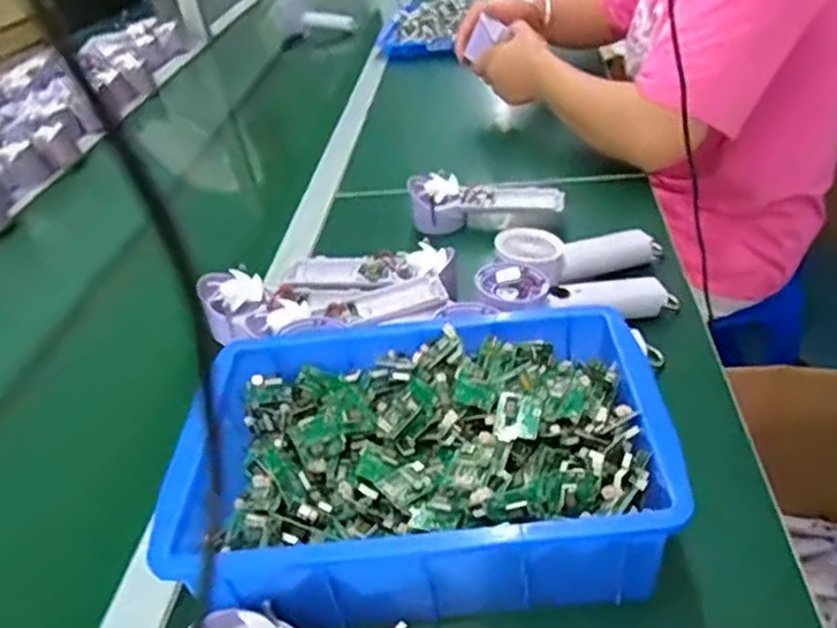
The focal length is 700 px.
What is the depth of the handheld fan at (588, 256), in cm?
68.3
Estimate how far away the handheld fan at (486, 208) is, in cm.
80.6
